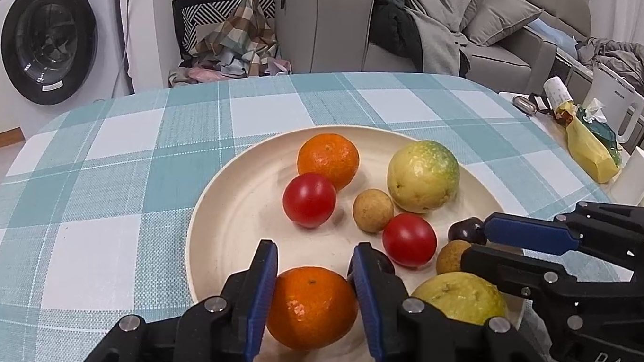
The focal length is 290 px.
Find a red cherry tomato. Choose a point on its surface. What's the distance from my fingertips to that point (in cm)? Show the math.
Where the fingertips would meet: at (314, 249), depth: about 13.1 cm
Red cherry tomato: at (309, 196), depth: about 15.8 cm
Ahead = object depth - fingertip depth = 15.8 - 13.1 = 2.7 cm
Right of the fingertips: about -0.3 cm
Down from the fingertips: about -2.2 cm
Distance = sqrt(ahead^2 + right^2 + down^2) = sqrt(2.7^2 + (-0.3)^2 + (-2.2)^2) = 3.5 cm
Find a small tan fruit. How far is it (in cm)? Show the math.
Pixel: (372, 205)
Edges: (357, 225), (387, 194)
Apparent size = sqrt((387 - 357)^2 + (225 - 194)^2) = 43 px
Actual size: about 2.5 cm
Depth = focal length * actual size / apparent size = 290 * 2.5 / 43 = 16.9 cm
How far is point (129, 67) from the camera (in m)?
0.860
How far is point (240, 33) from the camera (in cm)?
121.9
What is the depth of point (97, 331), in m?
0.108
